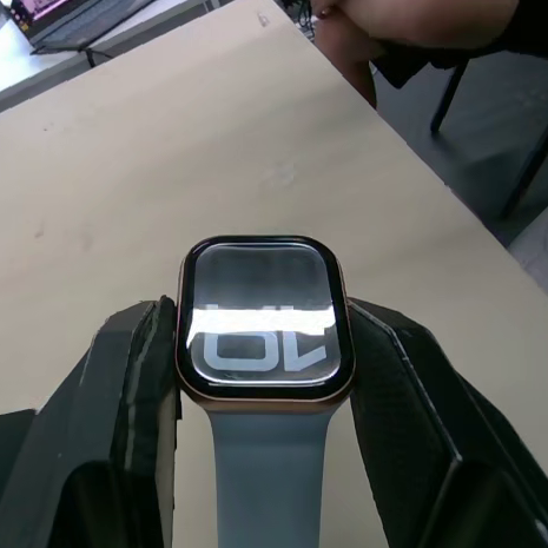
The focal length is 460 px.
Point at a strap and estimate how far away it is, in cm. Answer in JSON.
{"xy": [269, 454], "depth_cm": 8.7}
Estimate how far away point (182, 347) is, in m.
0.086
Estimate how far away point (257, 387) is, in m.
0.080
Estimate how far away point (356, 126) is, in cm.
32.4
